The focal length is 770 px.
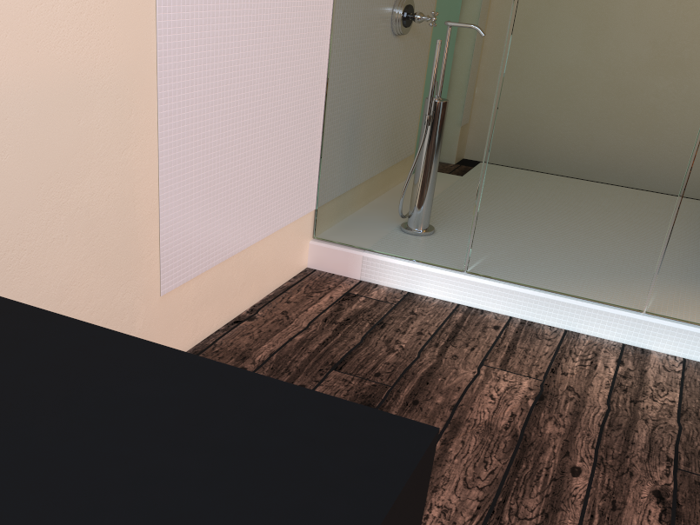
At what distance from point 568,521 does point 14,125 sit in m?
1.60

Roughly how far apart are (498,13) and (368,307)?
1.16 m

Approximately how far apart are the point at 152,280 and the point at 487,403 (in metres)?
1.09

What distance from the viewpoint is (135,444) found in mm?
790

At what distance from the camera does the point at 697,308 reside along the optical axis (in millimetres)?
2751

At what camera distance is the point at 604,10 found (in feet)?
8.33

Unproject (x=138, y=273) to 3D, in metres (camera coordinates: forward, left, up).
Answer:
(2.18, 0.60, -0.03)

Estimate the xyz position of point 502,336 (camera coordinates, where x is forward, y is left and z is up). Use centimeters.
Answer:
(285, -56, -28)

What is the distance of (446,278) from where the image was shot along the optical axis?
3069 millimetres

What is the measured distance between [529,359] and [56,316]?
198 centimetres

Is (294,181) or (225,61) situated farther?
(294,181)

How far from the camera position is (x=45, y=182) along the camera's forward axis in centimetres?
175

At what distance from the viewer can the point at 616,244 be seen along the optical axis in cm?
278

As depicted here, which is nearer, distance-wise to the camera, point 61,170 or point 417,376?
point 61,170

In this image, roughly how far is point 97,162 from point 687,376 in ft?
6.76

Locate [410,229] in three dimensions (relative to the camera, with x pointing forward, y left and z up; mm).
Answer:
(3080, -242, 133)

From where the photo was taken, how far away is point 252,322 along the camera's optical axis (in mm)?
2783

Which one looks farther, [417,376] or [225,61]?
[417,376]

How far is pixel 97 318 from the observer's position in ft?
6.75

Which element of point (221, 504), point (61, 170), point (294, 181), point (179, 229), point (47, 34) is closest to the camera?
point (221, 504)

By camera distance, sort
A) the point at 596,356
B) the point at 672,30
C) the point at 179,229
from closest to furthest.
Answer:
the point at 179,229 → the point at 672,30 → the point at 596,356

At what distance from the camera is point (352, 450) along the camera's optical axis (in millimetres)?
813

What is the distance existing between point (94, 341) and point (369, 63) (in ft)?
7.05
